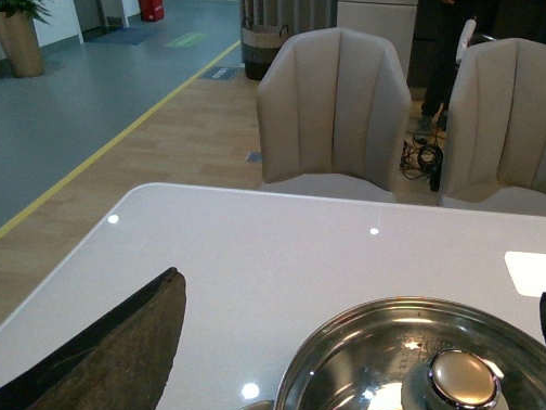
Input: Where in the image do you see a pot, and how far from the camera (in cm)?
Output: [334, 362], 36.1 centimetres
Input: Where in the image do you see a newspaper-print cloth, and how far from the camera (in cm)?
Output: This image doesn't seem to have a newspaper-print cloth in it.
